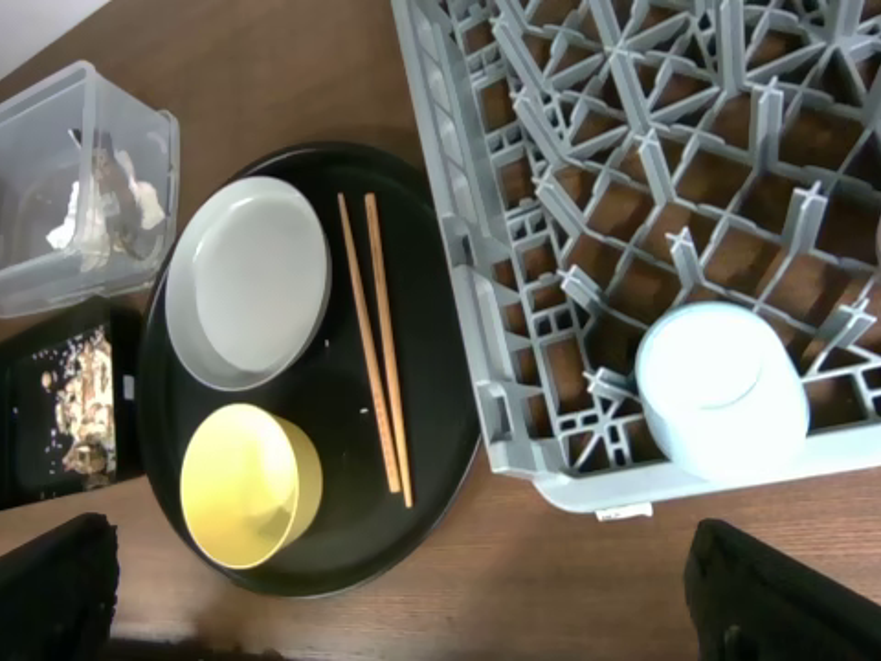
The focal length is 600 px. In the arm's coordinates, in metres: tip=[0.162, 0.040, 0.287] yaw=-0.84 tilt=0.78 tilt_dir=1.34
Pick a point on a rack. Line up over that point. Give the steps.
Rack: at (588, 221)
Where the gripper would land: (640, 472)
Gap right in the image ≈ -0.026 m
Gap up in the image ≈ 0.155 m
Image right, in the arm's axes = (cos(yaw), sin(yaw)) = (cos(-0.84), sin(-0.84)) = (0.667, -0.745)
Image up, in the arm's axes = (-sin(yaw), cos(yaw)) = (0.745, 0.667)
Move = gap right · image right + gap up · image up = -0.026 · (0.667, -0.745) + 0.155 · (0.745, 0.667) = (0.098, 0.123) m
Goal = tip + move = (0.162, 0.040) + (0.098, 0.123) = (0.260, 0.163) m
Length of the move = √(0.098² + 0.123²) = 0.157 m
Lined up before moving (within 0.02 m)? 0.157 ≥ 0.02, so no
